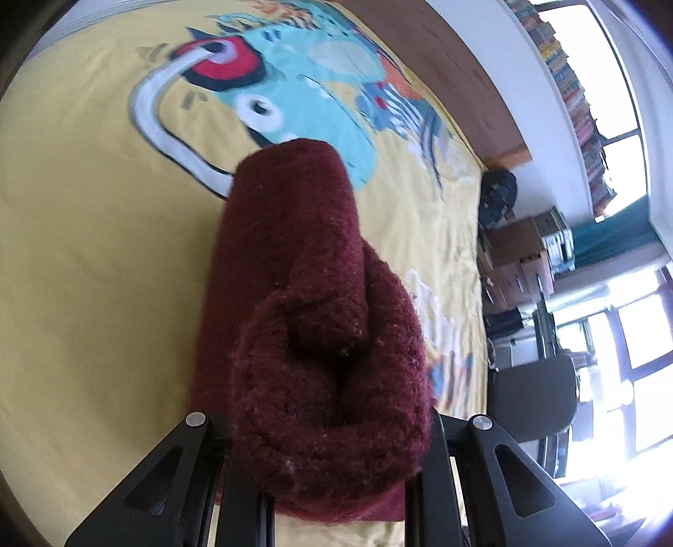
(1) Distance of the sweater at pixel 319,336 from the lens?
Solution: 7.0 cm.
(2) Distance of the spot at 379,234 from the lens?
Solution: 45.3 cm.
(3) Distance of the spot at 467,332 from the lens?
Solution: 66.5 cm.
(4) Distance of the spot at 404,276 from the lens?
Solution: 47.6 cm.
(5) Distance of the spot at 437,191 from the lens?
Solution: 80.8 cm.
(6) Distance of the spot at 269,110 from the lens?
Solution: 34.2 cm.
